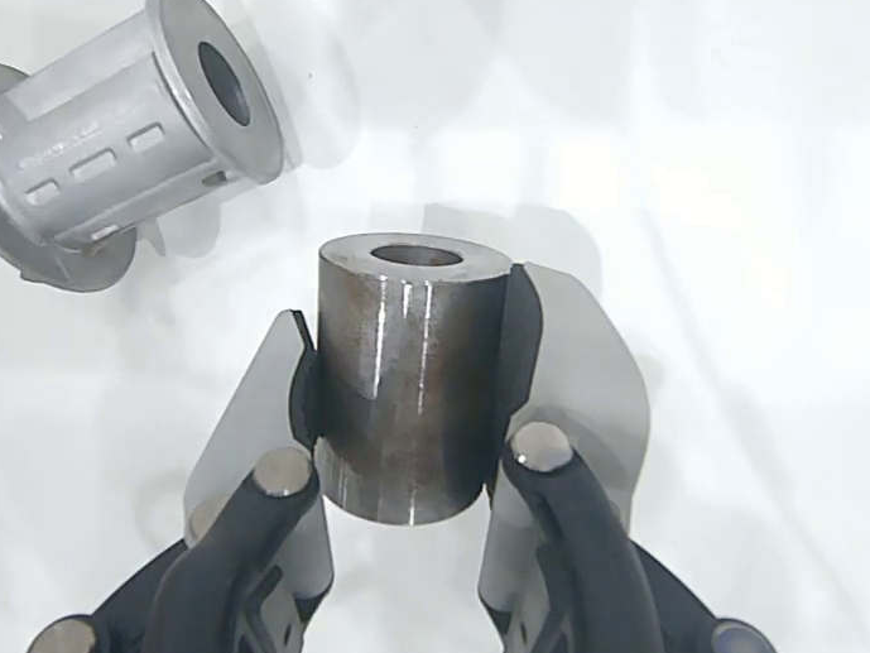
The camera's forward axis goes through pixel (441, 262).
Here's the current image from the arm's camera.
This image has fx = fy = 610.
> If the camera's axes are x right, y forward, z up, what are the coordinates of the cylinder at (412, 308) relative to the camera, in centimetres?
(-0.4, 10.5, -0.5)
> so where's the grey flanged spool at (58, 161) relative to the camera? x, y, z please, in centimetres, axes x right, y forward, z up.
(-7.8, 12.6, 2.5)
